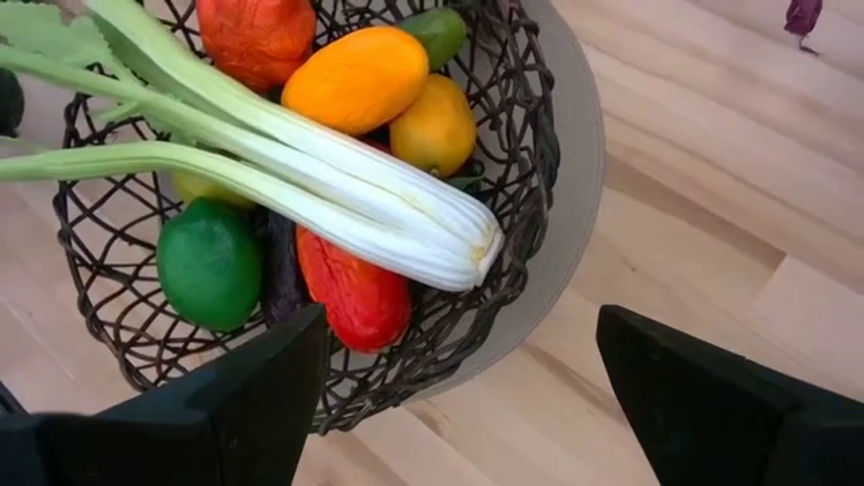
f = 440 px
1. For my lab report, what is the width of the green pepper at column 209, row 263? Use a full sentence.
Measured across, the green pepper at column 209, row 263 comes to 6.3 centimeters.
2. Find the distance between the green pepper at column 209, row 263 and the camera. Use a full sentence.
The scene depth at the green pepper at column 209, row 263 is 27.0 centimeters.
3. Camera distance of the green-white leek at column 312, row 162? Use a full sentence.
The estimated depth of the green-white leek at column 312, row 162 from the camera is 24.5 centimeters.
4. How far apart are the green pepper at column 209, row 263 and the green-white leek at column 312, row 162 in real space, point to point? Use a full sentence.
The estimated distance from the green-white leek at column 312, row 162 to the green pepper at column 209, row 263 is 9.4 centimeters.
